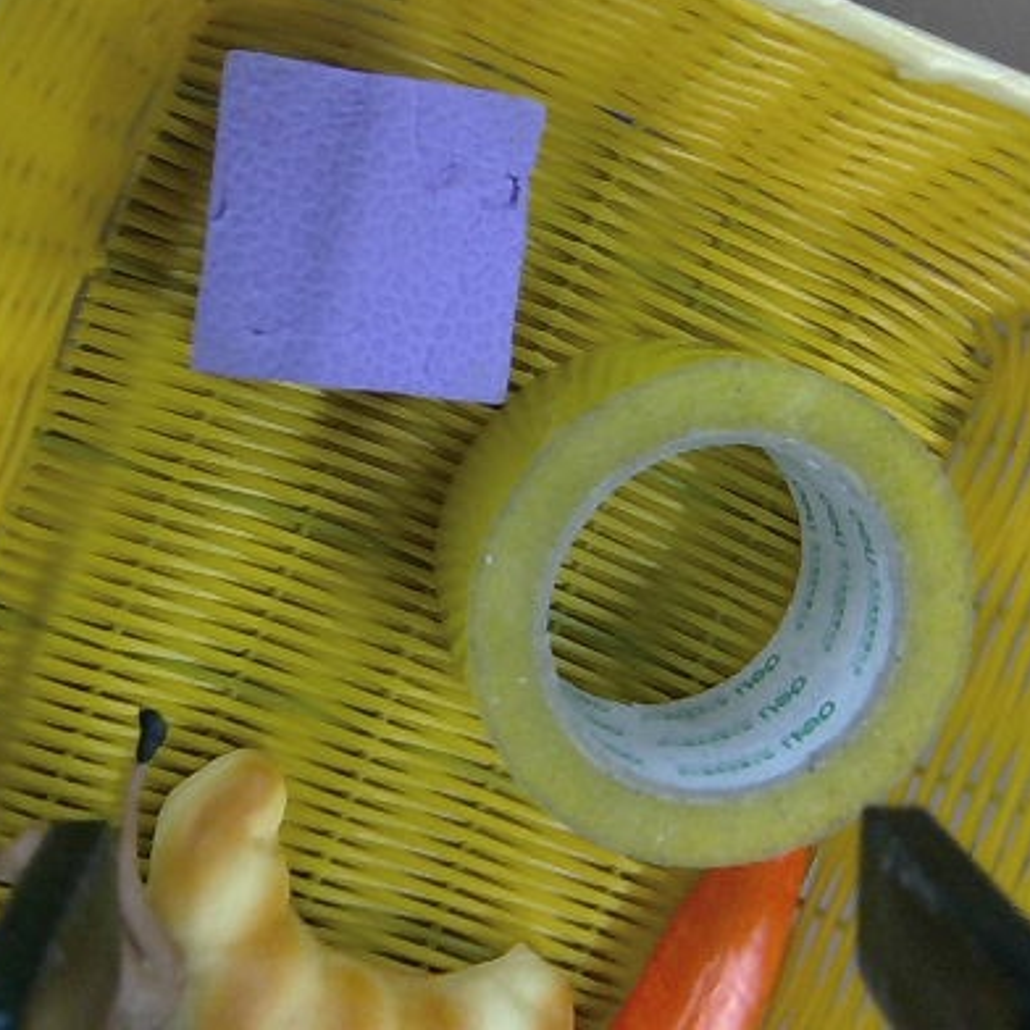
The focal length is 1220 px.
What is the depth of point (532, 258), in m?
0.30
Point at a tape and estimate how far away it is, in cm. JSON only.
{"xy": [747, 768], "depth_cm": 27.7}
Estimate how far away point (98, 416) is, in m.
0.29
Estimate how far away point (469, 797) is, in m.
0.32
